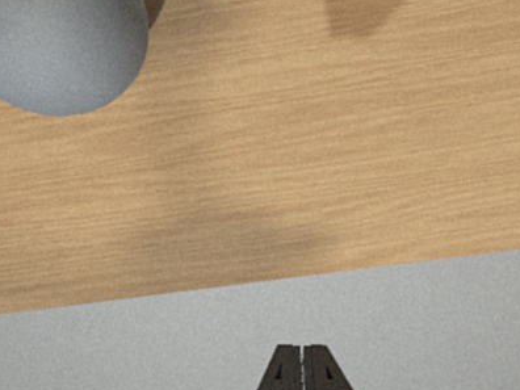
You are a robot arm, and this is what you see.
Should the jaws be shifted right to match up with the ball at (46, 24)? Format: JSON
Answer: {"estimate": false}
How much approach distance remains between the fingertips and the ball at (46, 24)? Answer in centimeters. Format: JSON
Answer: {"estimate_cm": 5.2}
